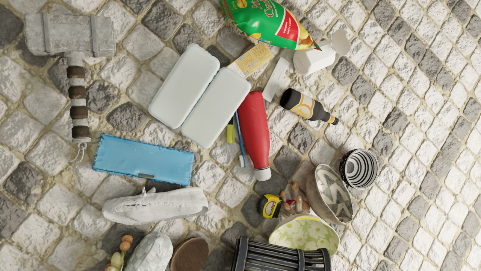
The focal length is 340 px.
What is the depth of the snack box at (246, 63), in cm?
91.1
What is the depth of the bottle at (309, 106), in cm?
98.5
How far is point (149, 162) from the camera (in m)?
0.808
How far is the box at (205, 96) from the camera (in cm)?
84.7
